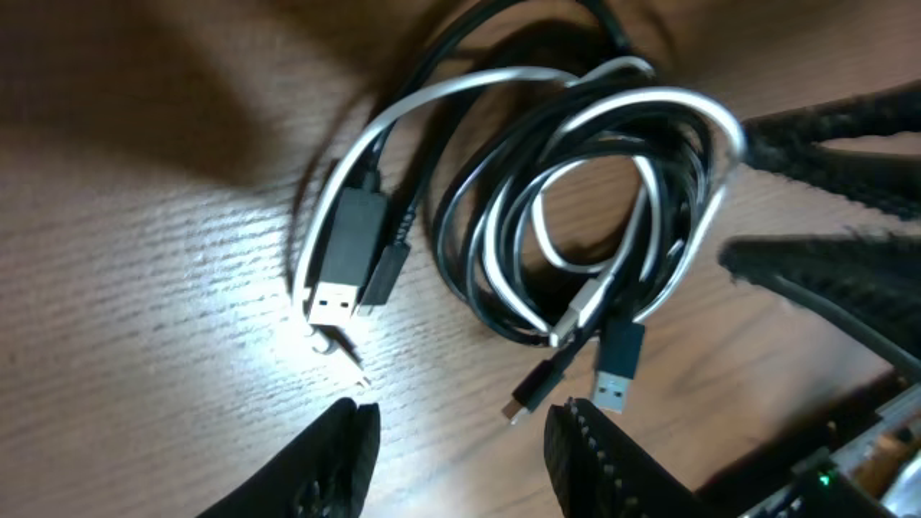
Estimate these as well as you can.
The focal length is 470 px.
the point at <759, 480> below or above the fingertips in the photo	below
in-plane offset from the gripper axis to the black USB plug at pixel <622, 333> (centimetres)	right: 5.9 and down: 2.7
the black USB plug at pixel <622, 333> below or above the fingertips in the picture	above
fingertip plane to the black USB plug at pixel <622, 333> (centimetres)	7.1
